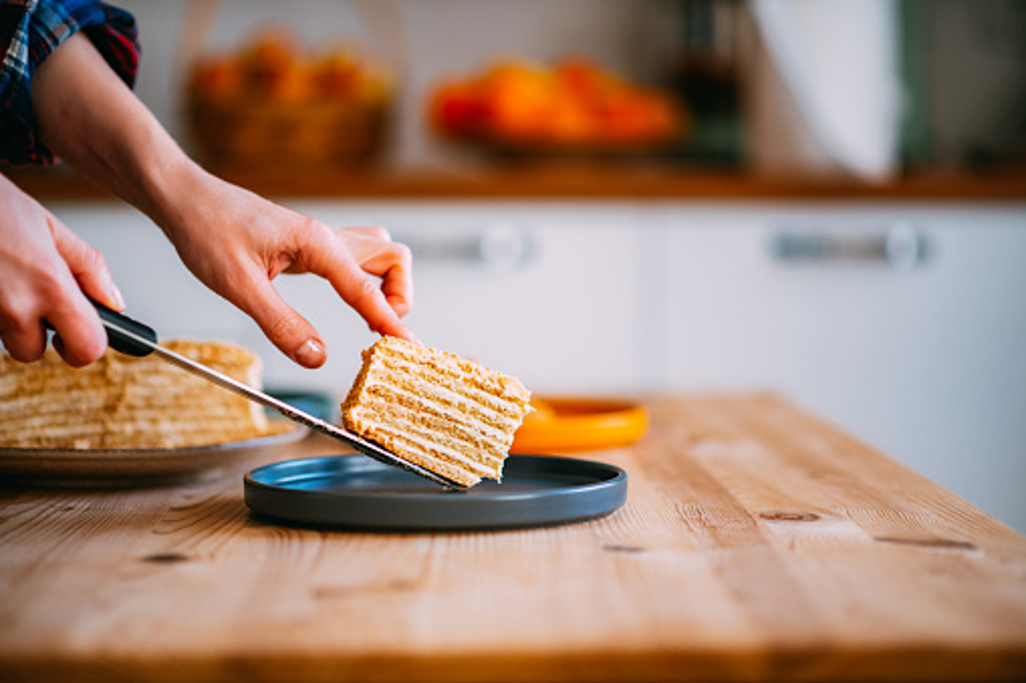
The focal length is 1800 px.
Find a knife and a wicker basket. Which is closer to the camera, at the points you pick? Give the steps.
Knife: pixel (148, 345), depth ≈ 104.9 cm
Wicker basket: pixel (287, 131), depth ≈ 236.2 cm
Compare the depths: 104.9 < 236.2
Closer to the camera: knife
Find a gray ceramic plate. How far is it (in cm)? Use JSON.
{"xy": [426, 500], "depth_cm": 97.6}
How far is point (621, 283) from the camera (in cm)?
228.5
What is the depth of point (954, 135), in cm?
275.6
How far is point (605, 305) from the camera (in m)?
2.285
